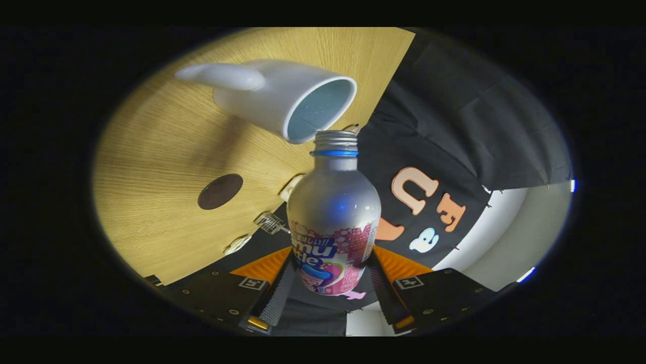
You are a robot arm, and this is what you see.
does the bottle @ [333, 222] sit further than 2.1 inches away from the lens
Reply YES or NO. YES
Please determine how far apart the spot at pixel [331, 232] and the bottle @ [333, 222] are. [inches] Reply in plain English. 0.3 inches or so.
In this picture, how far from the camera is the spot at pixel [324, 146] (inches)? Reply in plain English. The camera is 3.9 inches from the spot at pixel [324, 146].
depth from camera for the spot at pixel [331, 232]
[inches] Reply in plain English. 3.7 inches from the camera.
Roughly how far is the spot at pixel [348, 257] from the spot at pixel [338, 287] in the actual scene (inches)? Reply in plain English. Estimated: 1.9 inches.
